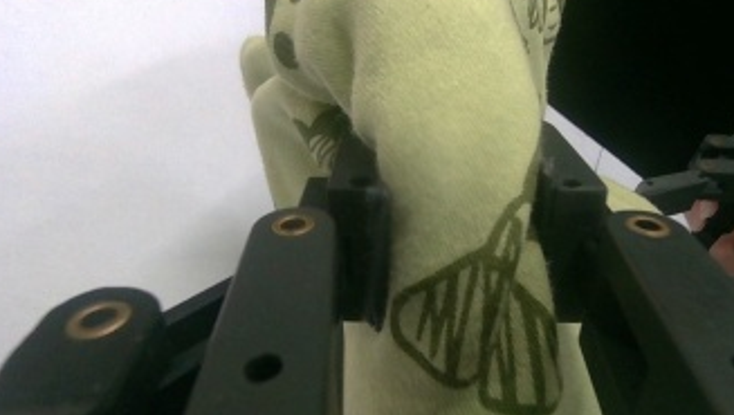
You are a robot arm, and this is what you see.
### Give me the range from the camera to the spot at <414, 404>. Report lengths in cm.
8.6

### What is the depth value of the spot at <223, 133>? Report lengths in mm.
252

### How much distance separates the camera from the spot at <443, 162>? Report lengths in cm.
8.1

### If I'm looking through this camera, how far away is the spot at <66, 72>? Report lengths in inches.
9.2

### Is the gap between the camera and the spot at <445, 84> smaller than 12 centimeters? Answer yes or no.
Yes.

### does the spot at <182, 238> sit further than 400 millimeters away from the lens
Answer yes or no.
No.

